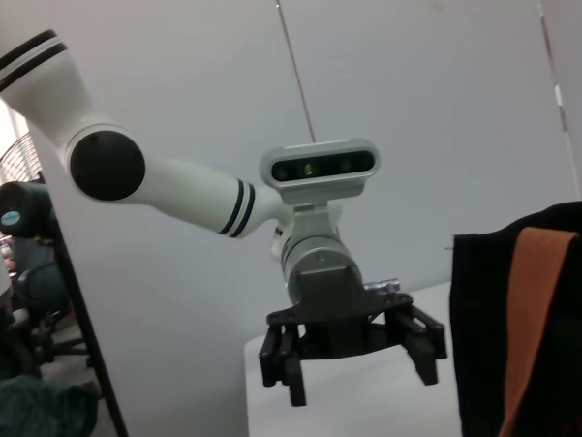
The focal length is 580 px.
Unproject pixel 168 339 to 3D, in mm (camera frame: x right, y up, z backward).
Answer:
(-186, -185, -903)

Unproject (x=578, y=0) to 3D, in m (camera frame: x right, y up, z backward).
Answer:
(0.414, 0.314, -0.842)

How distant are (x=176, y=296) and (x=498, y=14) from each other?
66.1 centimetres

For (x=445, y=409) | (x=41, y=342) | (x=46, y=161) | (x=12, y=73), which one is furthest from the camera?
(x=41, y=342)

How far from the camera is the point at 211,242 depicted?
89.6cm

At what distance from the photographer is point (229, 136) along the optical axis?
0.885 m

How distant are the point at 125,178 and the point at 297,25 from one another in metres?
0.509

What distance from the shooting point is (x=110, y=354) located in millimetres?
897

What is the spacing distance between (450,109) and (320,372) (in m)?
0.467

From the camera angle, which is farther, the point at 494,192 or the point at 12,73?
the point at 494,192

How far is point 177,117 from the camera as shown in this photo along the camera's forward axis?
872 mm

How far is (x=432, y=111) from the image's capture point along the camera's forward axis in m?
0.918

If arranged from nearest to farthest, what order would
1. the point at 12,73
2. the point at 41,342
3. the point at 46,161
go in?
the point at 12,73 < the point at 46,161 < the point at 41,342

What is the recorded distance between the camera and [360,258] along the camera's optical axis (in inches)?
36.63

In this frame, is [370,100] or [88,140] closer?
[88,140]

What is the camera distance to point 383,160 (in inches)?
36.12

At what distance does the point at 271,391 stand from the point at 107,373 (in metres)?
0.337

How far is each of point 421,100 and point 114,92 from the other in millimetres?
462

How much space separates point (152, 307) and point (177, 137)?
0.260m

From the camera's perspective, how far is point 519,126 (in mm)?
938

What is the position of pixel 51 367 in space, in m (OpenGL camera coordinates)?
(-1.063, -0.664, -2.657)

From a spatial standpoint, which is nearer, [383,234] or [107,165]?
[107,165]

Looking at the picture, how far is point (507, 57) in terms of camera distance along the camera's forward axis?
923 millimetres
